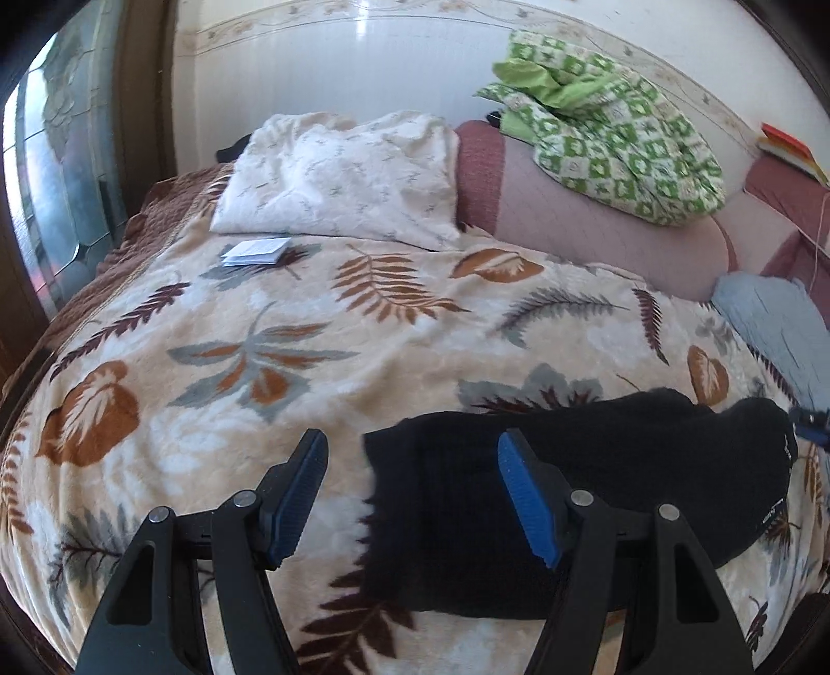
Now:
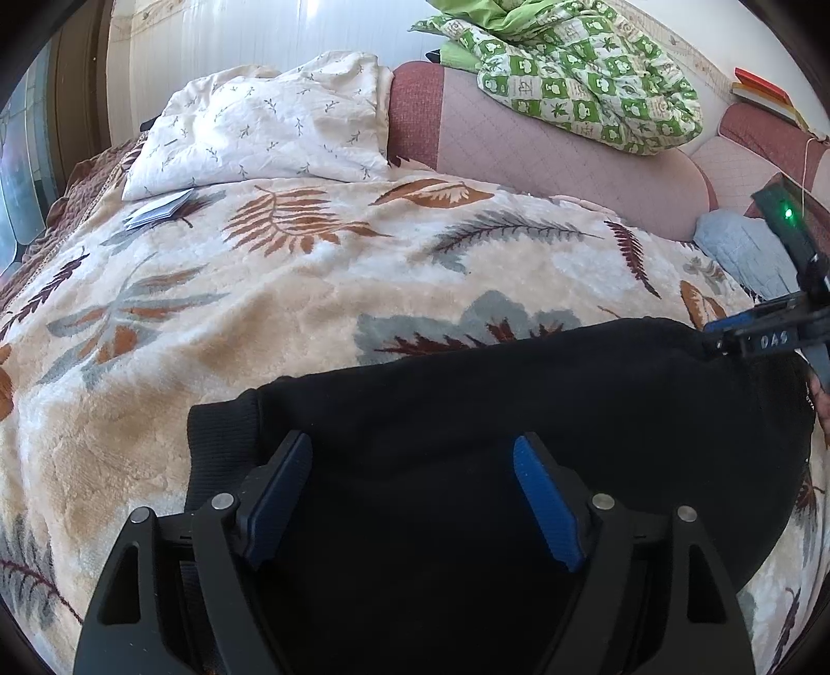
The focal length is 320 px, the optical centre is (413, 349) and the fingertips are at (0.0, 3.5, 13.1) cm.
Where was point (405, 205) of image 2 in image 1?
[477, 280]
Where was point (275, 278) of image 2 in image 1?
[397, 346]
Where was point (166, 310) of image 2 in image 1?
[304, 359]
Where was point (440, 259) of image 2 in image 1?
[507, 335]
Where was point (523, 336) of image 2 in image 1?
[563, 400]
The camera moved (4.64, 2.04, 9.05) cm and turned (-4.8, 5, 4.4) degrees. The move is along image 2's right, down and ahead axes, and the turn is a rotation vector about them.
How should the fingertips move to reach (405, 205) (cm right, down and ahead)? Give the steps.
Same point in image 1: (477, 280)
Lens distortion: too large to triangulate
Depth by eye ~ 29.7 cm
Right of the camera ~ -0.8 cm
Down from the camera ~ -14.4 cm
Offset = (right, down, depth) - fingertips = (-0.8, -14.4, 29.7) - (0.0, 3.5, 13.1) = (-0.8, -17.9, 16.6) cm
Between the fingers? no
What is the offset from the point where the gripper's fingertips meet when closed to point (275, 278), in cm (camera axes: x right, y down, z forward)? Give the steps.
Same point in image 1: (397, 346)
Lens distortion: too large to triangulate
Depth by eye ~ 18.2 cm
Right of the camera ~ -8.6 cm
Down from the camera ~ -4.4 cm
Offset = (right, down, depth) - fingertips = (-8.6, -4.4, 18.2) - (0.0, 3.5, 13.1) = (-8.6, -7.9, 5.1) cm
Between the fingers? no
